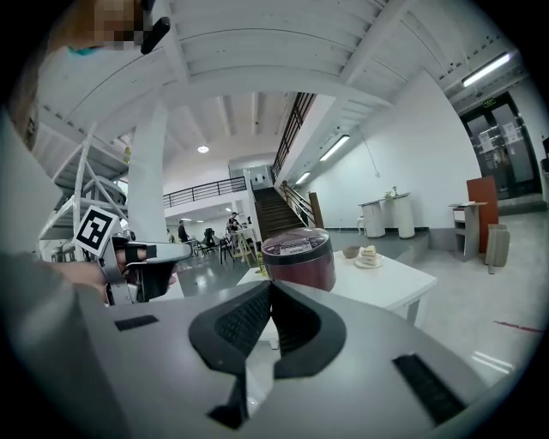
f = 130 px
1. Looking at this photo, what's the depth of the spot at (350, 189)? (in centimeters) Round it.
332 cm
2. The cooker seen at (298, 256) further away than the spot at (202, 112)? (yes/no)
No
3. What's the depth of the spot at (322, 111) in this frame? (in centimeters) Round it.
179 cm
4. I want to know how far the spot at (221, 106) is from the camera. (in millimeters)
4420 mm
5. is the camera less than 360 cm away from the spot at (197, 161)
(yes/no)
No
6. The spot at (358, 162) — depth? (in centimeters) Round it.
277 cm
